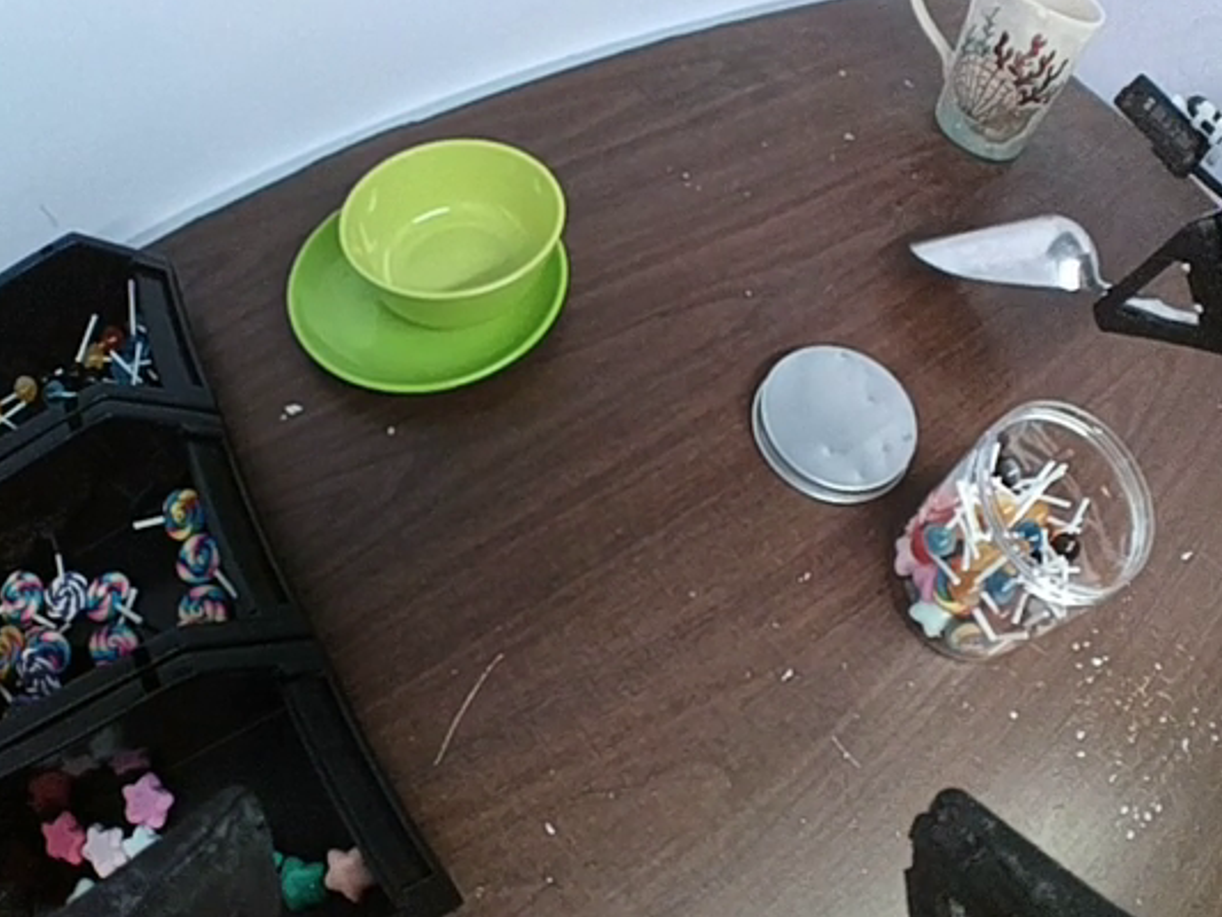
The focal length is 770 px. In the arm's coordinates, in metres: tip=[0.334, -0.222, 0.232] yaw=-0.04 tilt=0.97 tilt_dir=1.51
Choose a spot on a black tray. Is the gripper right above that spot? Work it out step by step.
Black tray: at (19, 328)
Where the gripper would land: (576, 857)
Error right in the image ≈ -0.310 m
Error up in the image ≈ 0.228 m
Image right, in the arm's axes = (cos(yaw), sin(yaw)) = (cos(-0.04), sin(-0.04)) = (0.999, -0.040)
Image up, in the arm's axes = (-sin(yaw), cos(yaw)) = (0.040, 0.999)
Move = error right × image right + error up × image up = -0.310 × (0.999, -0.040) + 0.228 × (0.040, 0.999) = (-0.301, 0.240) m
Target = tip + move = (0.334, -0.222) + (-0.301, 0.240) = (0.033, 0.018) m
Distance to move = √((-0.301)² + 0.240²) = 0.385 m
Lined up (within 0.02 m)? 0.385 ≥ 0.02, so no
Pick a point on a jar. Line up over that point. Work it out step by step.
Jar: at (1037, 526)
Where the gripper would land: (576, 857)
Error right in the image ≈ 0.201 m
Error up in the image ≈ 0.122 m
Image right, in the arm's axes = (cos(yaw), sin(yaw)) = (cos(-0.04), sin(-0.04)) = (0.999, -0.040)
Image up, in the arm's axes = (-sin(yaw), cos(yaw)) = (0.040, 0.999)
Move = error right × image right + error up × image up = 0.201 × (0.999, -0.040) + 0.122 × (0.040, 0.999) = (0.206, 0.114) m
Target = tip + move = (0.334, -0.222) + (0.206, 0.114) = (0.540, -0.108) m
Distance to move = √(0.206² + 0.114²) = 0.235 m
Lined up to begin with (within 0.02 m)? 0.235 ≥ 0.02, so no
